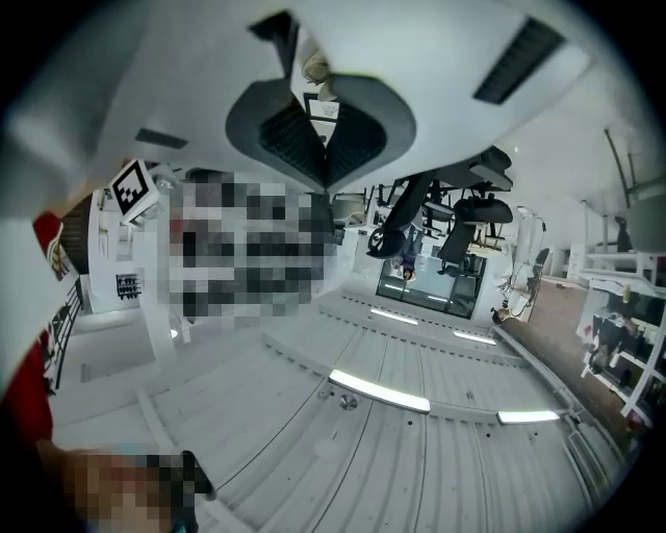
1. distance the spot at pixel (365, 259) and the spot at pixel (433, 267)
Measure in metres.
2.10 meters
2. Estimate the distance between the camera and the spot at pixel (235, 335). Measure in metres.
2.27 meters
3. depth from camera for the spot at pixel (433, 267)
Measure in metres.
4.23 meters
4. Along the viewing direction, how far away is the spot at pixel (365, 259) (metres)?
4.92 meters
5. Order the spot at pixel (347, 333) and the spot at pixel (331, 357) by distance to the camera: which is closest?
the spot at pixel (331, 357)
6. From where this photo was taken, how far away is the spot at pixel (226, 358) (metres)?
1.86 meters
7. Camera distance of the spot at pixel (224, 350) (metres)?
2.00 meters
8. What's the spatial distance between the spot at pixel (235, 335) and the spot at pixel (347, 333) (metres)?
2.26 meters
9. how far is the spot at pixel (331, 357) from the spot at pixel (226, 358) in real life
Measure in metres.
1.63 meters
